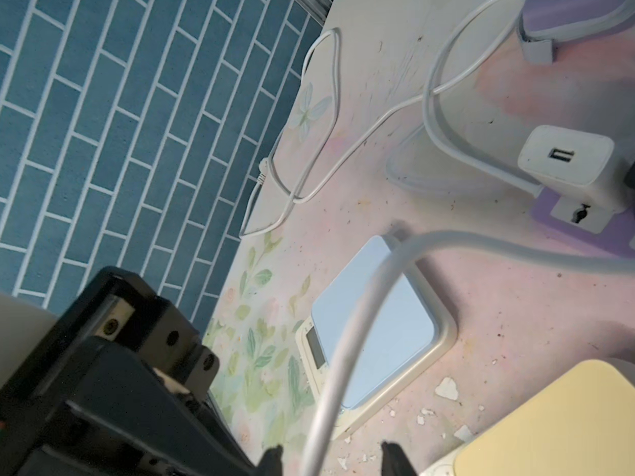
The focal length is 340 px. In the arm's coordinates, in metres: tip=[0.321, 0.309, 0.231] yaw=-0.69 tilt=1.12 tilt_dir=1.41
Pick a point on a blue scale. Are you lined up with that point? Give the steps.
Blue scale: pixel (403, 326)
Where the gripper would land, going straight down: (327, 459)
Error right in the image ≈ -0.093 m (as if seen from straight overhead; perspective puts the point's pixel right of the landing spot)
Error up in the image ≈ 0.088 m
Image right, in the arm's axes = (cos(yaw), sin(yaw)) = (cos(-0.69), sin(-0.69)) = (0.771, -0.637)
Image up, in the arm's axes = (-sin(yaw), cos(yaw)) = (0.637, 0.771)
Move = error right * image right + error up * image up = -0.093 * (0.771, -0.637) + 0.088 * (0.637, 0.771) = (-0.016, 0.127) m
New position = tip + move = (0.321, 0.309) + (-0.016, 0.127) = (0.305, 0.436) m
Length of the move = sqrt((-0.016)^2 + 0.127^2) = 0.128 m
Lined up (within 0.02 m)? 0.128 >= 0.02, so no
